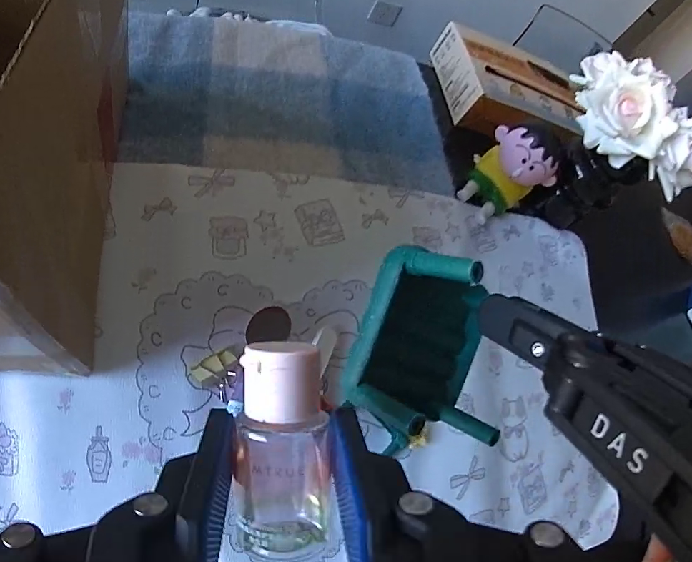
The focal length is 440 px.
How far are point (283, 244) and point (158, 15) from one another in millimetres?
326

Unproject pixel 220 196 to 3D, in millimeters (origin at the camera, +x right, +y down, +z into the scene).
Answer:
(-104, -72, 355)

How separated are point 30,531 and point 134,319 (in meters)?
0.258

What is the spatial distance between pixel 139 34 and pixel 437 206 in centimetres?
37.2

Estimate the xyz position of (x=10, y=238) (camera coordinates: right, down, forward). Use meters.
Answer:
(-0.113, -0.017, 0.117)

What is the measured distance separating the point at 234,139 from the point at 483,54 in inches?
13.55

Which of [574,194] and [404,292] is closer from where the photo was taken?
[404,292]

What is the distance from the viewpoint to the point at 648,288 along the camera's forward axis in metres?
0.581

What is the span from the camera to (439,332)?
0.603ft

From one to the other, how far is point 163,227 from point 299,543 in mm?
285

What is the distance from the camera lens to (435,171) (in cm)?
46.0

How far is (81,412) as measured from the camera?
25.6 cm

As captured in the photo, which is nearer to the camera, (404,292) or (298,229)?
(404,292)

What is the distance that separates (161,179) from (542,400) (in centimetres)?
42.6

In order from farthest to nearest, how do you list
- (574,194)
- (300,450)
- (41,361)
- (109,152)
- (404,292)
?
(574,194)
(109,152)
(41,361)
(404,292)
(300,450)

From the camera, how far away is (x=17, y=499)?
215 mm

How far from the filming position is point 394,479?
0.292ft

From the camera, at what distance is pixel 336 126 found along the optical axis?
432 millimetres

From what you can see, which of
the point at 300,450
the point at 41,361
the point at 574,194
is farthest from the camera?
the point at 574,194

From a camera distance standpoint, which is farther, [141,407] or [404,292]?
[141,407]

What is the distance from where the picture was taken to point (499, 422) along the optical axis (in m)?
0.387

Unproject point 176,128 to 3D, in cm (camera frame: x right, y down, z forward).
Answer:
(-15.1, -14.3, 36.4)

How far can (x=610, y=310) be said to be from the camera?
0.516 metres
